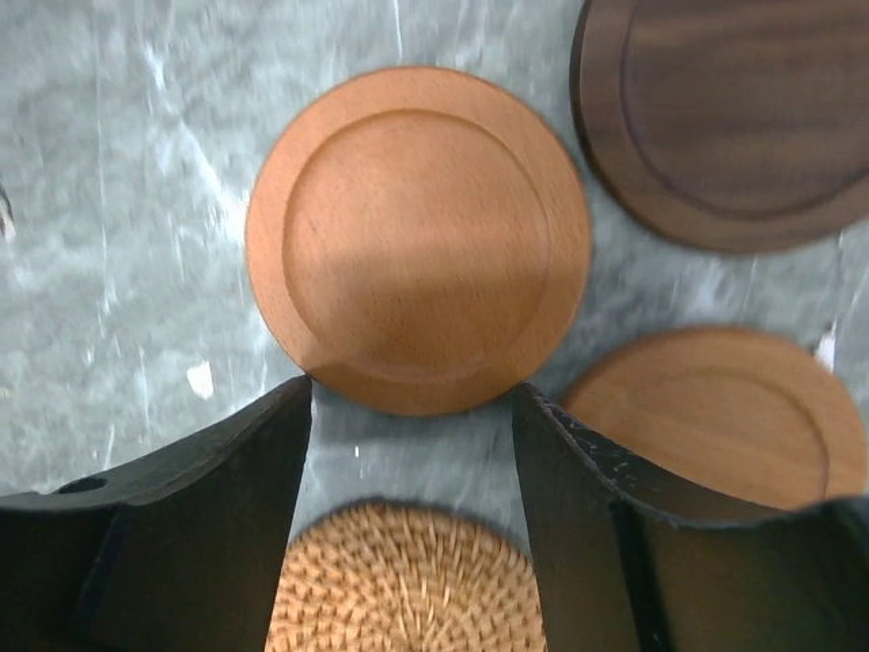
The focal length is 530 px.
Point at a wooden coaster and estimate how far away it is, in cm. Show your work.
Position in the image: (421, 241)
Endpoints: (265, 163), (572, 317)
Size in the image = sqrt((572 - 265)^2 + (317 - 163)^2) = 343 px
Real size ≈ 8.8 cm
Distance from the camera = focal length * real size / size in the image = 530 * 8.8 / 343 = 13.6 cm
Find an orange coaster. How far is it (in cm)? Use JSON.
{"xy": [731, 408], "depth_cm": 14.4}
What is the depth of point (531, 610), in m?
0.166
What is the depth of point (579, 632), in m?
0.083
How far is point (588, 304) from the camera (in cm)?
14.5
